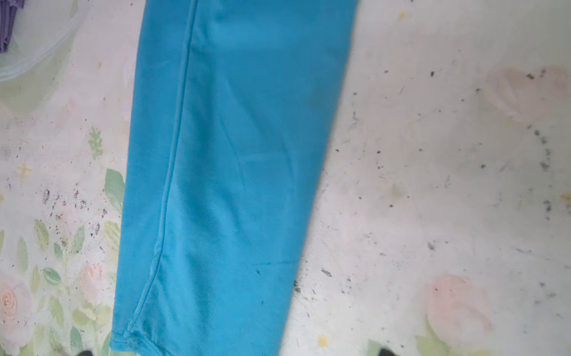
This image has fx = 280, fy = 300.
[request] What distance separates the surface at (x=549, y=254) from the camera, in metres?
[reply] Around 0.187 m.
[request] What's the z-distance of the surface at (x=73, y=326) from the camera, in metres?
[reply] 0.279 m or so.
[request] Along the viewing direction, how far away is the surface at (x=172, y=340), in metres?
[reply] Its depth is about 0.236 m.
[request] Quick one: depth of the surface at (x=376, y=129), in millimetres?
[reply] Around 218 mm.
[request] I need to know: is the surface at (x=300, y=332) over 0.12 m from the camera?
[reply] yes
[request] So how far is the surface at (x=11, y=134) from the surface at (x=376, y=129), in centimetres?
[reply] Estimated: 46.0 cm.
